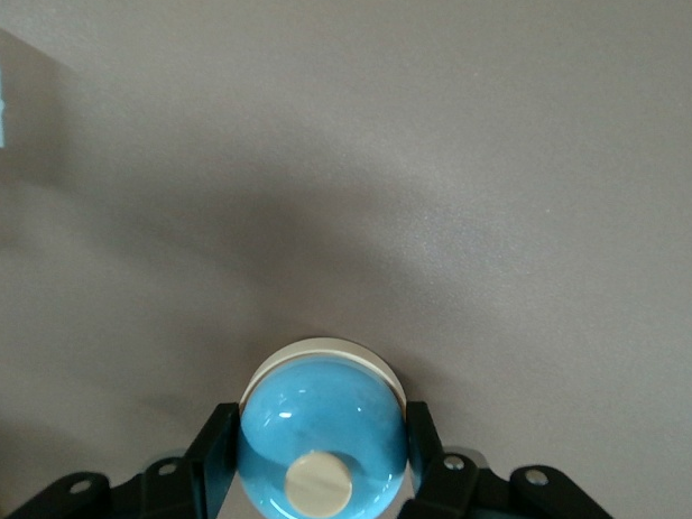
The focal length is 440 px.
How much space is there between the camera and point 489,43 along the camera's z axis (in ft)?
0.495

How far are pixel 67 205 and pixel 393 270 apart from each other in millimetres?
118

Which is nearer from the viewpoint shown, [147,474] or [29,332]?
[147,474]

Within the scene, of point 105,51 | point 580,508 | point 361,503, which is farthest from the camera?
point 105,51

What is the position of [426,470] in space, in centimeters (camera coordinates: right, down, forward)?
(2.1, 5.5, 11.1)

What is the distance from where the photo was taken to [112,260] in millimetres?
156

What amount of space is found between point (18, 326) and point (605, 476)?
230 mm

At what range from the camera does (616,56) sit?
5.98 inches

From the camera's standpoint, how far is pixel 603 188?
0.157 meters

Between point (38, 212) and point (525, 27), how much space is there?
18.4cm

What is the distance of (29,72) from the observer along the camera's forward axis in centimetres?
14.9

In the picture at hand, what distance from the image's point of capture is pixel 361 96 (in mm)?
152

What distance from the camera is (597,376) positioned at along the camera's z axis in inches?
6.44

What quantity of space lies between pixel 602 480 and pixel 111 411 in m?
0.191

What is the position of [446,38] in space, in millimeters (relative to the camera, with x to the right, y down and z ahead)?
(35, -77, 150)

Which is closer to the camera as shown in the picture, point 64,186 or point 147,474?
point 147,474

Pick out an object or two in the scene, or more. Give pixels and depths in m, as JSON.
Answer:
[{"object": "bell", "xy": [325, 418], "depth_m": 0.128}]

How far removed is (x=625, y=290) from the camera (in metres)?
0.160
